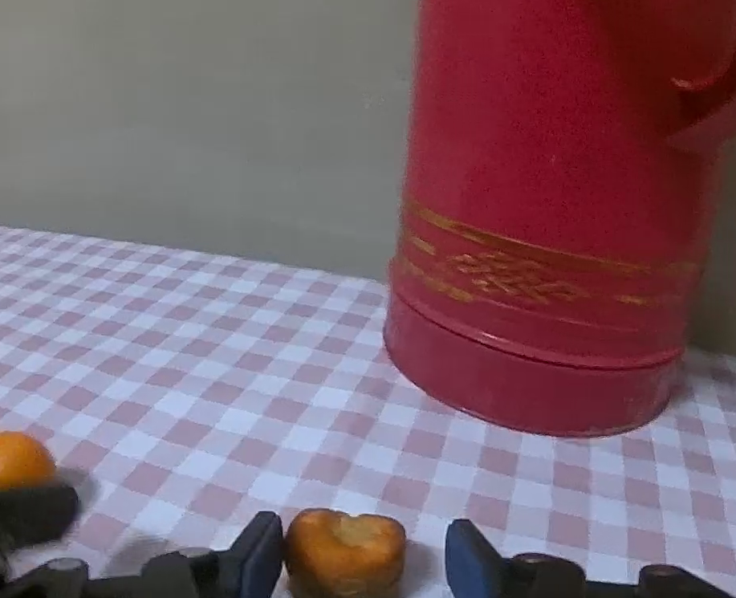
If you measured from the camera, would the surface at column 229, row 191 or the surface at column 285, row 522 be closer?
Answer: The surface at column 285, row 522 sits closer.
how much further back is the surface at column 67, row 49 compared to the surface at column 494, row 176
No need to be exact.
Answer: By about 20 cm.
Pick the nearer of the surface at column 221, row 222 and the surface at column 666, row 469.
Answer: I'd say the surface at column 666, row 469.
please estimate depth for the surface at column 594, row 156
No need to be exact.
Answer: Its depth is about 20 cm.
